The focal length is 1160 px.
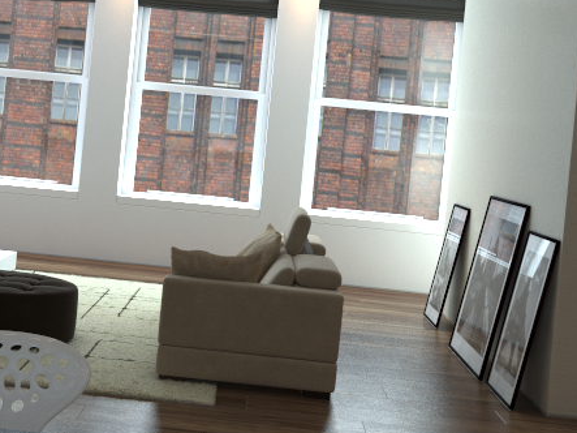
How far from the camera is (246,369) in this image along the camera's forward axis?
645cm

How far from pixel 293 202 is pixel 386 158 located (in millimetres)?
1102

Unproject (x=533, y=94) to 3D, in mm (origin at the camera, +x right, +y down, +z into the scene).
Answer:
(1588, -798, 7659)

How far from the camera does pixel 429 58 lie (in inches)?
470

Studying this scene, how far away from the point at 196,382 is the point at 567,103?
8.74ft

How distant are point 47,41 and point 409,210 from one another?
4.14 meters

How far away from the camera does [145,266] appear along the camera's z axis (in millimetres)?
11556

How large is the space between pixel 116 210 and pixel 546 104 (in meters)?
5.47

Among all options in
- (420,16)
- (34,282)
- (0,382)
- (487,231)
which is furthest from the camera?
(420,16)

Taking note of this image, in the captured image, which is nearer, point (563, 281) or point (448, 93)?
point (563, 281)

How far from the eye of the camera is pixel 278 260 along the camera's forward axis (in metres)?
7.19

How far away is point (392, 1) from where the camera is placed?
38.7ft

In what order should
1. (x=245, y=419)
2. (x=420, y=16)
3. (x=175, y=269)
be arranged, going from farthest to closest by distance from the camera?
(x=420, y=16) → (x=175, y=269) → (x=245, y=419)

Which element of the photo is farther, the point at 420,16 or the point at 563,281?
the point at 420,16

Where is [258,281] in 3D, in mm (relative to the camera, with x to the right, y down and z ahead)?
(-190, 400, 7264)

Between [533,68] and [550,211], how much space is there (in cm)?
119

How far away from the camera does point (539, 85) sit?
750cm

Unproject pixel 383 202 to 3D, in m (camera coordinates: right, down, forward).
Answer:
(0.97, -0.15, 11.99)

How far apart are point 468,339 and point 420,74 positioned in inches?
174

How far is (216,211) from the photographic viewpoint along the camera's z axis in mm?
11618

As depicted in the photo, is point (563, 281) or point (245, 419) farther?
point (563, 281)

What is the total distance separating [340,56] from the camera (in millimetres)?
11906

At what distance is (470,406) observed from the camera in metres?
6.77
